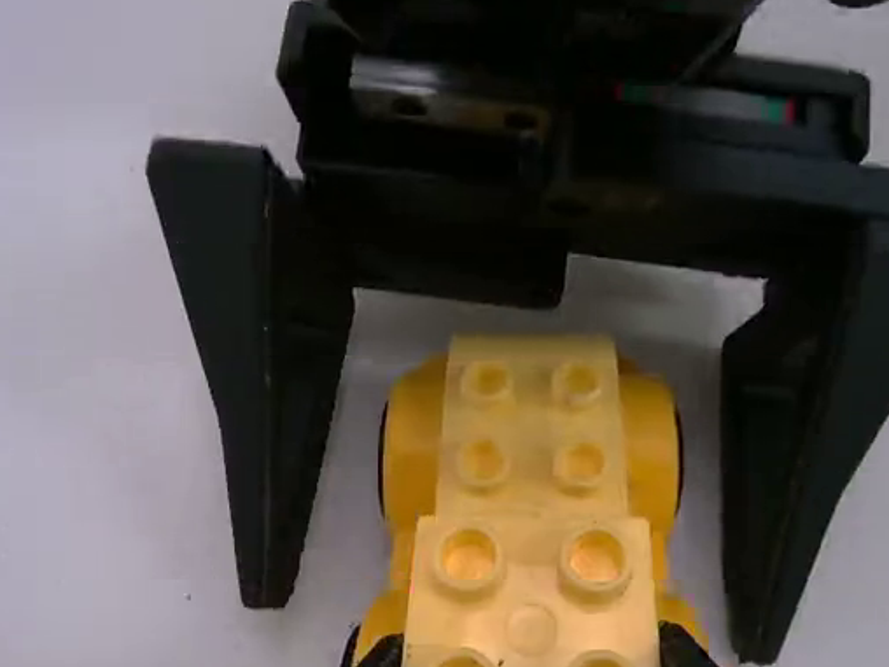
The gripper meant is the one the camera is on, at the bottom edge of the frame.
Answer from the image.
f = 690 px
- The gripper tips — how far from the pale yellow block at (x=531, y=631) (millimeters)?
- roughly 12 mm
